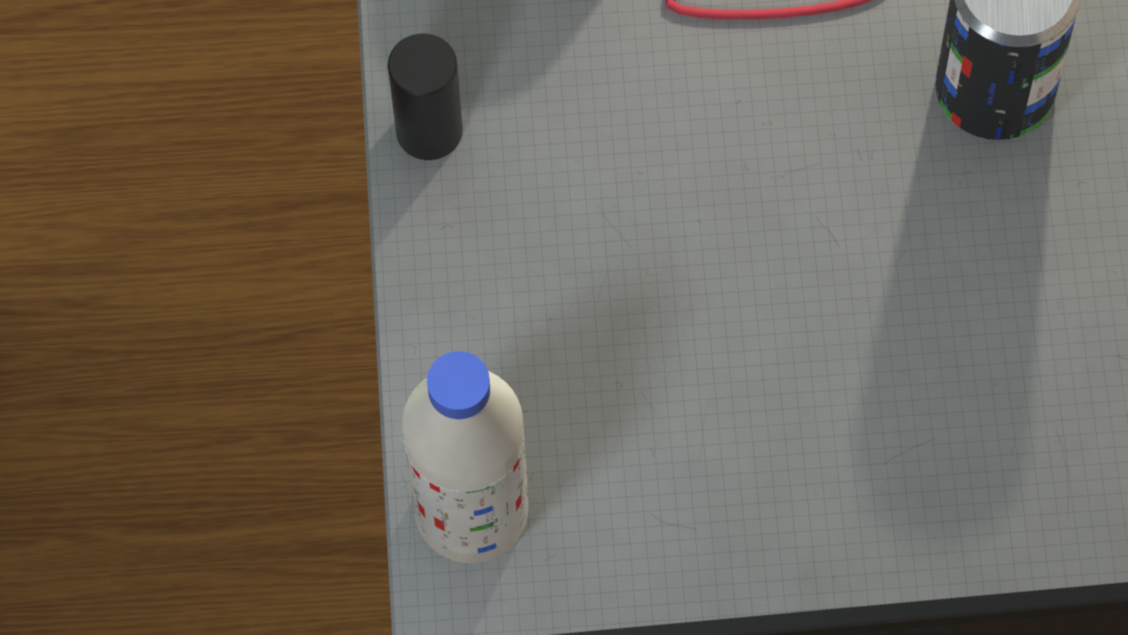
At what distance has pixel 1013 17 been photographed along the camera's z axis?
1919 mm

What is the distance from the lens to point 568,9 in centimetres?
206.1

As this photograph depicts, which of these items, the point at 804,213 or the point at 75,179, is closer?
the point at 804,213

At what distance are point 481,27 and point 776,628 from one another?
0.65 m

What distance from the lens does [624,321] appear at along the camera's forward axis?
1989 millimetres

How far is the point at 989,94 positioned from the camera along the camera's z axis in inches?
77.70

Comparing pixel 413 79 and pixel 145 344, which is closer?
pixel 413 79

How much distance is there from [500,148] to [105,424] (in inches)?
39.17

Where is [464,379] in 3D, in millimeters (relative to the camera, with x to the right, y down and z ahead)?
(-47, 30, 1780)

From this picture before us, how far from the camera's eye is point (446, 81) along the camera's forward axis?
1.95 meters

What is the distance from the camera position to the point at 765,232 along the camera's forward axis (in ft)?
6.59

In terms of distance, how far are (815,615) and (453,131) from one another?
1.918ft

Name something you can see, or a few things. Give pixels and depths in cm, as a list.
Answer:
- cylinder [425, 96]: 195.2 cm

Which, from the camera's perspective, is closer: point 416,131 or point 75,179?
point 416,131

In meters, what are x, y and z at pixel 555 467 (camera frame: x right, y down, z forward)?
(-0.004, 0.079, 1.957)

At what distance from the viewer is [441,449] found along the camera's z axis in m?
1.81

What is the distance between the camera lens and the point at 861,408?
196.8 cm

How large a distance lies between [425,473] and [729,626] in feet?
1.22
